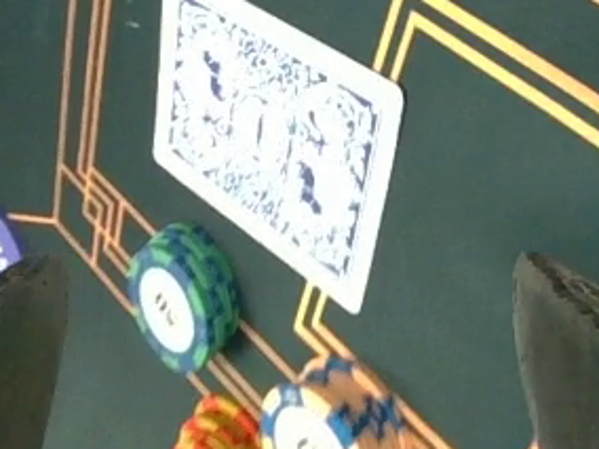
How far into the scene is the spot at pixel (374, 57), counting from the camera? ~20.3 centimetres.
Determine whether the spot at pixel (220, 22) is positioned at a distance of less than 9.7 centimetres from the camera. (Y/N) N.
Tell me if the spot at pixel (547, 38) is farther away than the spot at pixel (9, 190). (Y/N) N.
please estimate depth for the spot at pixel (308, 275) ~24.4 centimetres.
